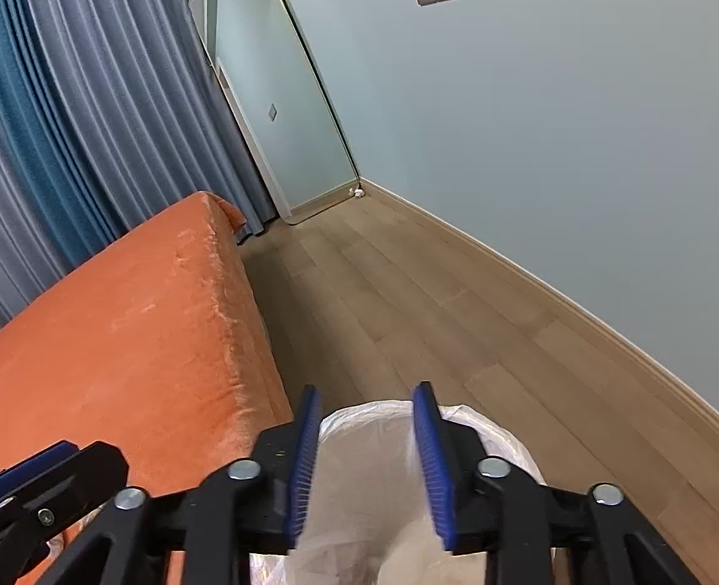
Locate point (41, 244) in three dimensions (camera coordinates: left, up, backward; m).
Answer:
(1.772, 0.280, -1.587)

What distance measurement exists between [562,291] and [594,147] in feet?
1.533

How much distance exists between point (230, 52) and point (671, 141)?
197.1 centimetres

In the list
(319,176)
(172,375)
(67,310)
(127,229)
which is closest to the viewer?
(172,375)

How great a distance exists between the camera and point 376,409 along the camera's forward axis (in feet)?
1.196

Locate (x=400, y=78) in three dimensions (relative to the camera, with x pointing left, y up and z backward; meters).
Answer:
(-0.141, 0.752, -1.197)

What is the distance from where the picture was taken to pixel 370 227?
1.784m

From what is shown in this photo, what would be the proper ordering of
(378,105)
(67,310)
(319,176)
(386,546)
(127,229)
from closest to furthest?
(386,546) → (67,310) → (378,105) → (127,229) → (319,176)

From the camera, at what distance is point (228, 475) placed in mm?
75

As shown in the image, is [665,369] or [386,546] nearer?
[386,546]

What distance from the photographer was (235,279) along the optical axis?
3.155 ft

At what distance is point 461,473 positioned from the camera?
78 millimetres

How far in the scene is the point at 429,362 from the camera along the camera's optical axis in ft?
3.480

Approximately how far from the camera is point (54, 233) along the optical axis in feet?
5.188

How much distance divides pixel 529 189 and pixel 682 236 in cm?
45.6

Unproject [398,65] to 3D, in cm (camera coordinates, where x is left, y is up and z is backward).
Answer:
(-13.2, 78.4, -115.7)

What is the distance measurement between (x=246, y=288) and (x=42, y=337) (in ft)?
2.457

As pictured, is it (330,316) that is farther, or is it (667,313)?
(330,316)

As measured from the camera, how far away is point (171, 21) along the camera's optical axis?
1.414 meters

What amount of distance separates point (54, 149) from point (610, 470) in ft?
8.226

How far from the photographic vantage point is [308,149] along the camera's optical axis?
203.9cm

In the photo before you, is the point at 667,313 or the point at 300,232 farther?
the point at 300,232

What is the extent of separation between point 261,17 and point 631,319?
2127mm
